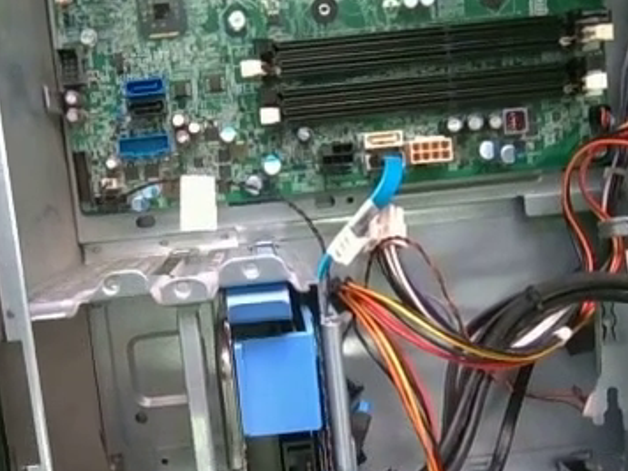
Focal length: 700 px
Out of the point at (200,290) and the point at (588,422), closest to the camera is the point at (200,290).
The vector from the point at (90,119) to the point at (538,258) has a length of 0.223m.
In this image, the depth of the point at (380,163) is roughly 0.318m.
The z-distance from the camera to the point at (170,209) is 0.322m.
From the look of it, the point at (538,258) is 0.348m from the camera.
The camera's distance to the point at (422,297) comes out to 0.312m.
